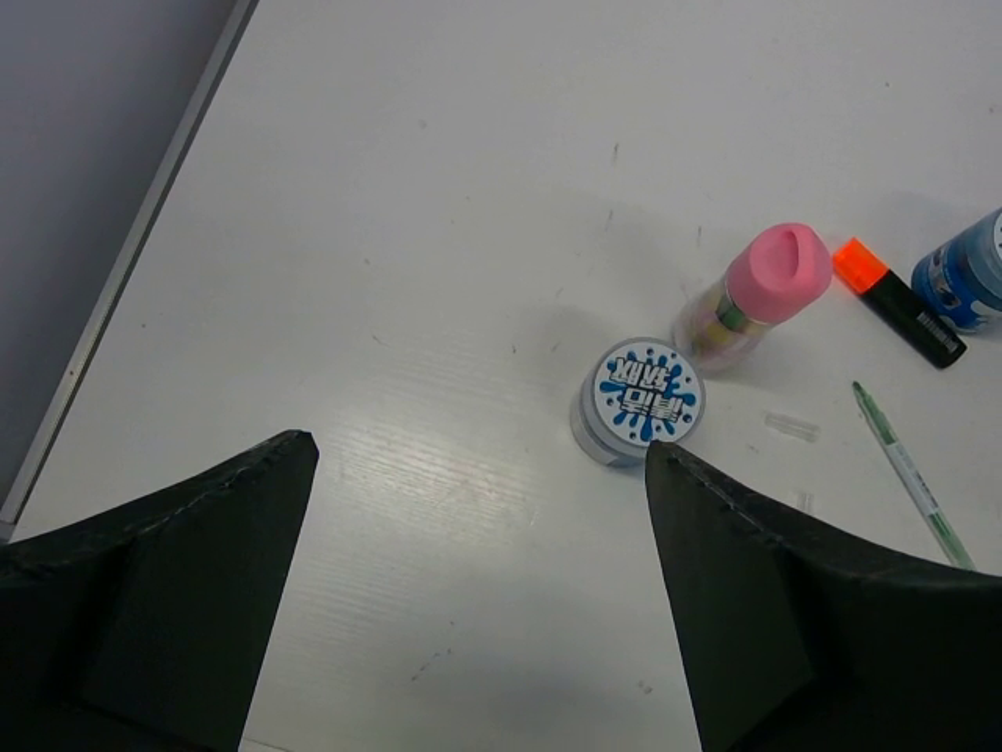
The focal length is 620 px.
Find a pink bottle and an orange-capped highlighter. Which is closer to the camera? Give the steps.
Pink bottle: at (780, 273), depth ≈ 28.8 cm
Orange-capped highlighter: at (861, 270), depth ≈ 41.3 cm
Depths: 28.8 < 41.3
Closer to the camera: pink bottle
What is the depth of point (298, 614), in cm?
36.0
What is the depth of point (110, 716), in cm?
7.7
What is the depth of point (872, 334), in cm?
41.6
